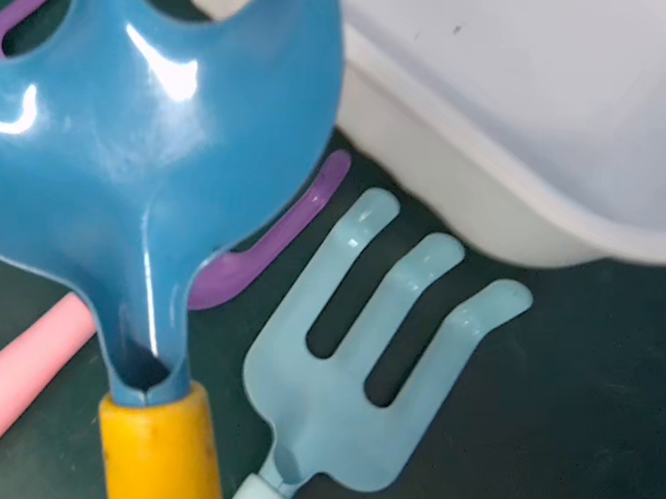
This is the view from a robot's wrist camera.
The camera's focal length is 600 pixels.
In camera coordinates, point column 386, row 412 has a depth of 24.2 cm.
The depth of point column 23, row 12 is 24.5 cm.
In camera coordinates, the hand rake at column 109, row 127 has a depth of 9.4 cm.
Of point column 394, row 77 and point column 506, row 373, the one nearer the lens is point column 394, row 77.
Along the camera's viewing axis, point column 427, row 143 is 22.2 cm out.
Looking through the camera, point column 185, row 75 is about 9.6 cm away.
The actual distance between point column 386, row 412 and the hand rake at column 109, row 127 is close to 17.5 cm.
